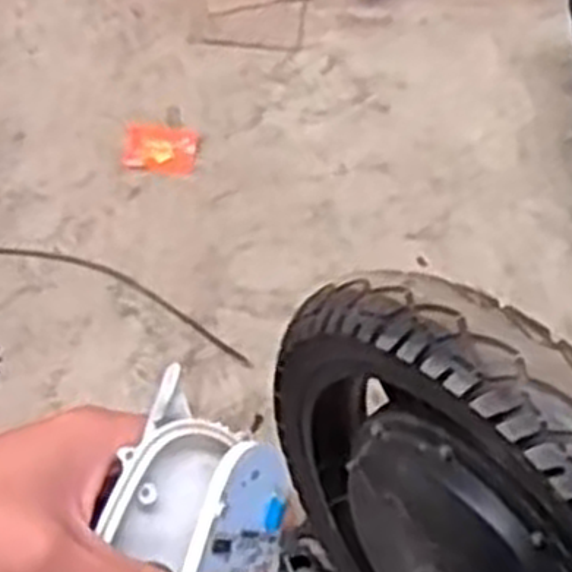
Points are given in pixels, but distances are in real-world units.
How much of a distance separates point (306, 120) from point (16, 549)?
0.843 metres

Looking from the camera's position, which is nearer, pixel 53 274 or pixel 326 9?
pixel 53 274

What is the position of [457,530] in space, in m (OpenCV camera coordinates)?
(0.095, 0.136, 0.617)

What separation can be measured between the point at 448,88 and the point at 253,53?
0.678 ft

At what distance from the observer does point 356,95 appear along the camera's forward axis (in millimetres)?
1158

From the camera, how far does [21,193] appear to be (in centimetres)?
108.8

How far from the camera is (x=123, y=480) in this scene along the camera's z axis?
14.62 inches

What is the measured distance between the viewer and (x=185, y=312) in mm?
1011

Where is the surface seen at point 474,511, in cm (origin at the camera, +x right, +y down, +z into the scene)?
(10.2, 12.2, 59.9)

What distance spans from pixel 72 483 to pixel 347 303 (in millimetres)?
283

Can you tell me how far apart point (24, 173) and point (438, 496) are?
0.635 metres

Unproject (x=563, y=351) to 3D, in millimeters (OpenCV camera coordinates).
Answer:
(133, 32, 537)

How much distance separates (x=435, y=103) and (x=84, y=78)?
1.197 feet

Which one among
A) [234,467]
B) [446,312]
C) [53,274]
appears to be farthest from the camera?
[53,274]

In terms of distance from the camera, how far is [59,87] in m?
1.163

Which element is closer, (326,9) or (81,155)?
(81,155)

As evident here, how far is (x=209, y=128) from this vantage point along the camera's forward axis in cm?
113.4

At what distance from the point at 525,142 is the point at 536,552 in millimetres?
628

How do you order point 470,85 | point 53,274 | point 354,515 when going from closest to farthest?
point 354,515, point 53,274, point 470,85

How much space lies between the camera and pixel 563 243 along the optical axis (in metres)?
1.055

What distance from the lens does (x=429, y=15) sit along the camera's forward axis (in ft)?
4.059

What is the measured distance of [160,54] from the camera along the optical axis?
118.4 cm

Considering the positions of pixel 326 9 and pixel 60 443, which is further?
pixel 326 9
